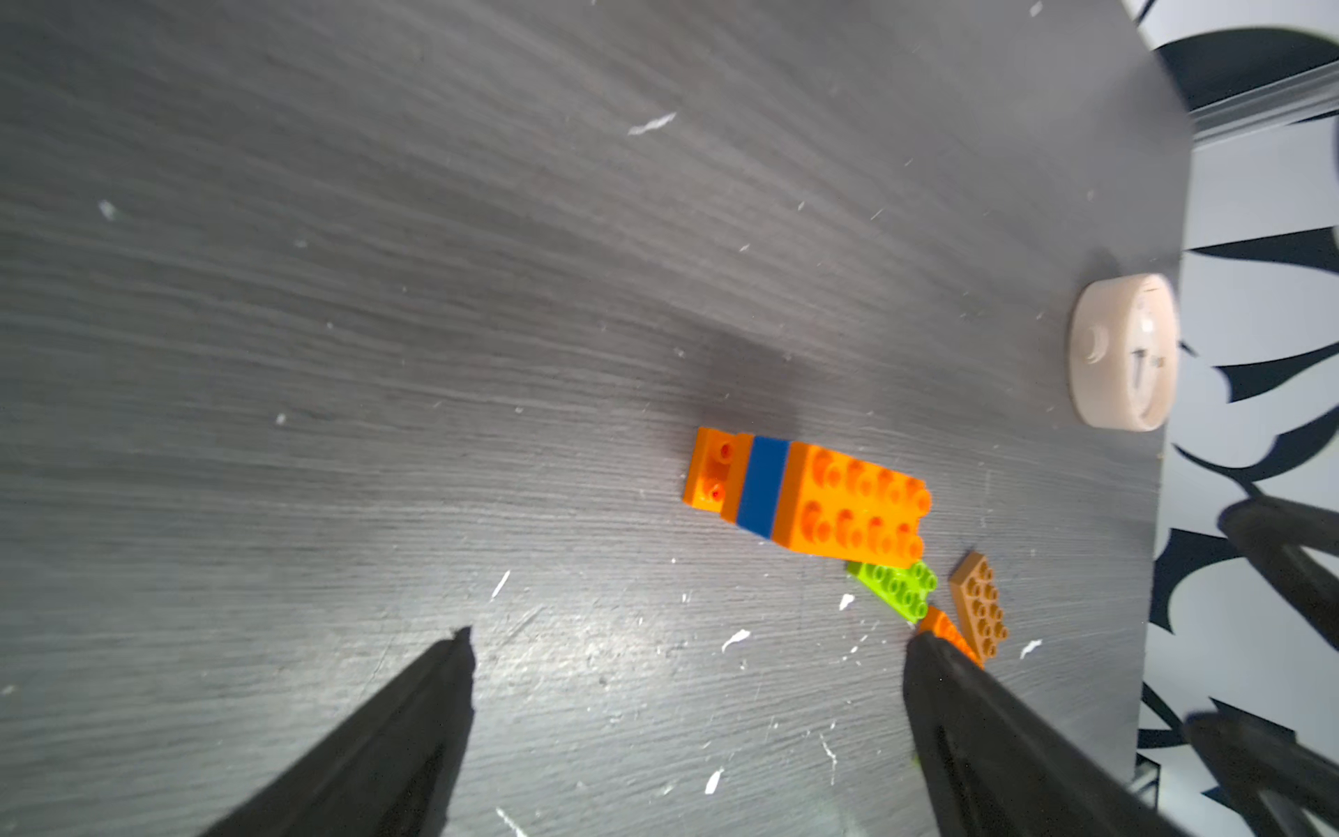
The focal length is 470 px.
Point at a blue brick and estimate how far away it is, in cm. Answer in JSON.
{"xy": [760, 495], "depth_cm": 16.0}
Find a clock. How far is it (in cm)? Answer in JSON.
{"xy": [1123, 326], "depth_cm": 37.3}
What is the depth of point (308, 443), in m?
0.134
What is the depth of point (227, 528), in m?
0.126
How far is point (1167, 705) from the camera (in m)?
0.552
